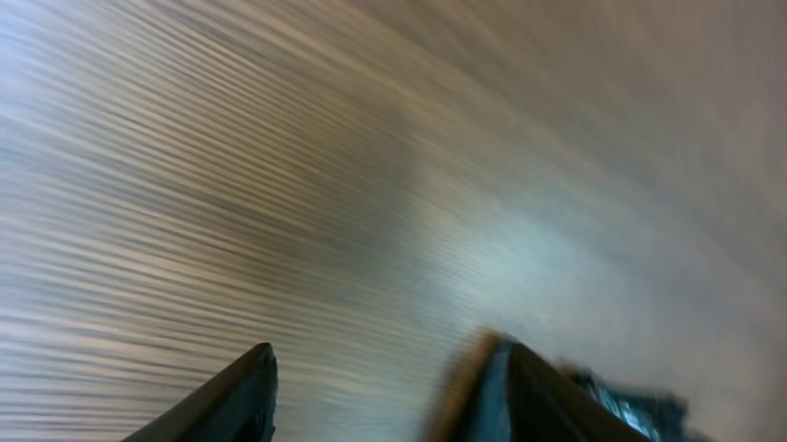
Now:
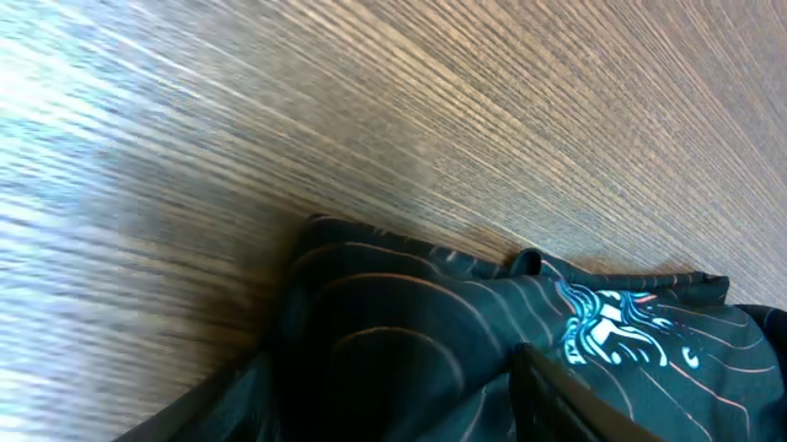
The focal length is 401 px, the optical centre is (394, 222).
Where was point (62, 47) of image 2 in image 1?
out of view
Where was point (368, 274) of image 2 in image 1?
moved
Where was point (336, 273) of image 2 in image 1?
moved
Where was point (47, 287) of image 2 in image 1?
out of view
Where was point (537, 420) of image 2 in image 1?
on the gripper
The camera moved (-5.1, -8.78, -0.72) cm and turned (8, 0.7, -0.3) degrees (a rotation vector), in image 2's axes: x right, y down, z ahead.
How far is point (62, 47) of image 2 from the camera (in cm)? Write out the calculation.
In image 1: out of view, so can't triangulate
Estimated depth: about 7.6 cm
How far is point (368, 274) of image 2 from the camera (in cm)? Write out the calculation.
In image 1: it moved, so can't triangulate
Estimated depth: about 9.4 cm
